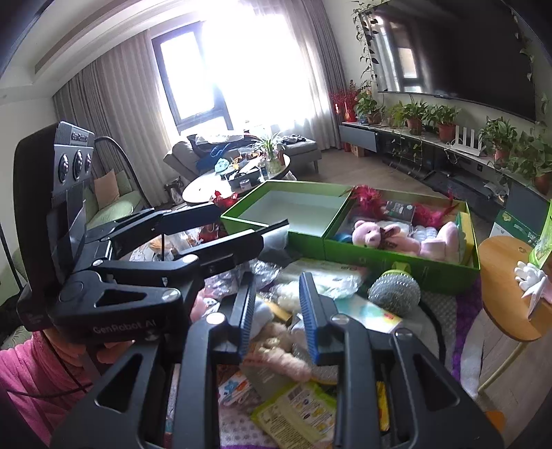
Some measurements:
direct distance pixel (379, 128)–pixel (151, 315) (centimeters): 219
pixel (379, 128) distance from lens (centimeters): 173
estimated 3D distance, pixel (390, 103) to pixel (249, 88) (centimeters): 165
